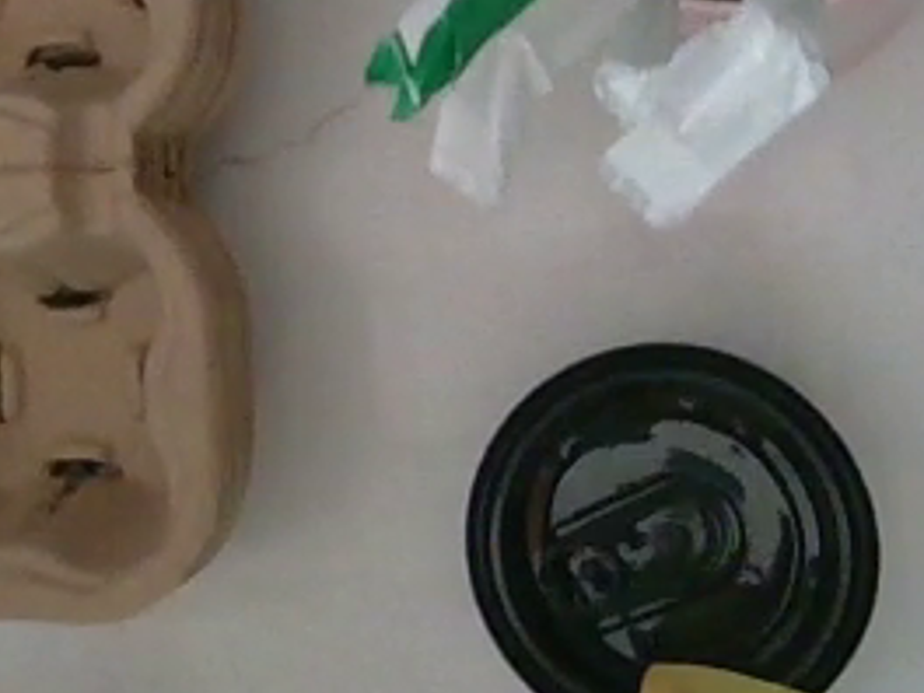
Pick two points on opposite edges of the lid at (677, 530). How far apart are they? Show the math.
Actual size ≈ 9.0 cm
Edge pixels: (472, 579), (867, 486)
Size in pixels = √((867 − 472)² + (579 − 486)²) = 406 px
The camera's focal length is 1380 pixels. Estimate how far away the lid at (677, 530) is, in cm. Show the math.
Distance = focal length × actual size / size in pixels = 1380 × 9.0 / 406 = 30.6 cm
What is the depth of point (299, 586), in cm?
38.1
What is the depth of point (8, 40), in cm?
37.1
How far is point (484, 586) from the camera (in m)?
0.32
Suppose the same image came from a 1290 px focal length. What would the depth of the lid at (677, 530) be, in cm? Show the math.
Distance = focal length × actual size / size in pixels = 1290 × 9.0 / 406 = 28.6 cm
